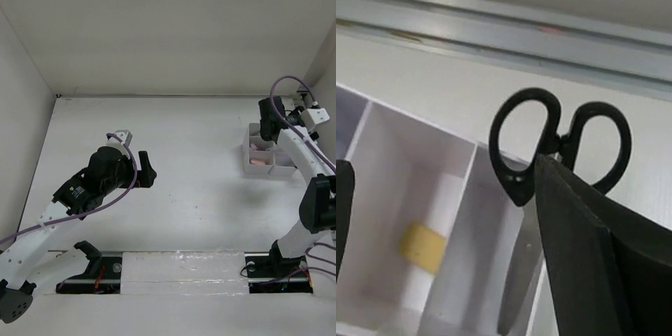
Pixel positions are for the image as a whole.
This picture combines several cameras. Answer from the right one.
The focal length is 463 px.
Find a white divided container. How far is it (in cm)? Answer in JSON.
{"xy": [362, 123], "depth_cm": 20.8}
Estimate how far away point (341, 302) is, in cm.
22.3
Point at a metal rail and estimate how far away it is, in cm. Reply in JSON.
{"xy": [551, 48], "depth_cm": 35.6}
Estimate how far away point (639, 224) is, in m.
0.090
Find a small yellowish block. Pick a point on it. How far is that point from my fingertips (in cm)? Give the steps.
Where the fingertips would meet: at (443, 169), depth ≈ 14.9 cm
Small yellowish block: at (424, 244), depth ≈ 28.0 cm
Ahead = object depth - fingertip depth = 28.0 - 14.9 = 13.1 cm
Right of the fingertips ≈ -1.6 cm
Down from the fingertips ≈ 6.3 cm
Distance = sqrt(ahead^2 + right^2 + down^2) = sqrt(13.1^2 + (-1.6)^2 + 6.3^2) = 14.6 cm
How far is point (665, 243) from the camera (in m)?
0.079
